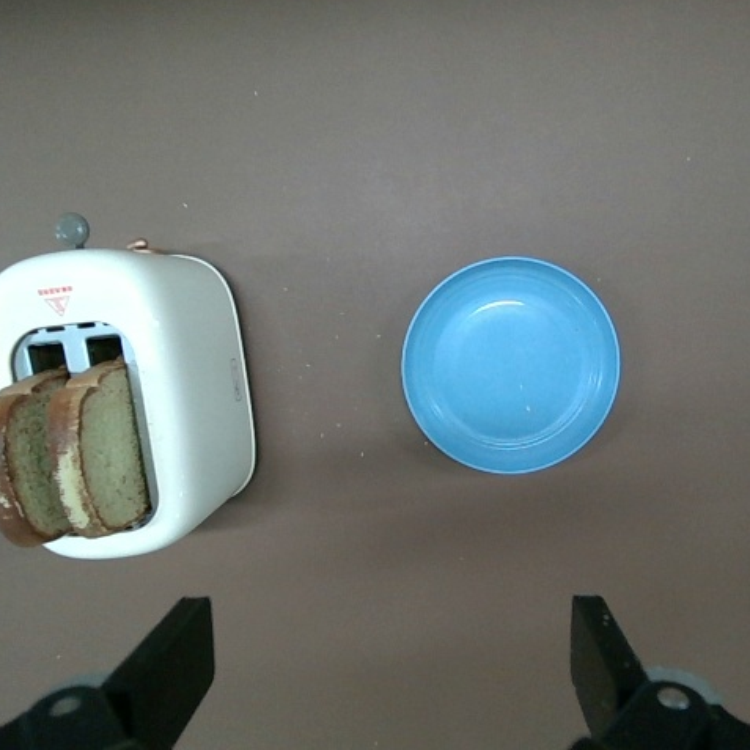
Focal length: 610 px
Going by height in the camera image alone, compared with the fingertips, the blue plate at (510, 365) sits higher.
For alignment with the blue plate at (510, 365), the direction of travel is right.
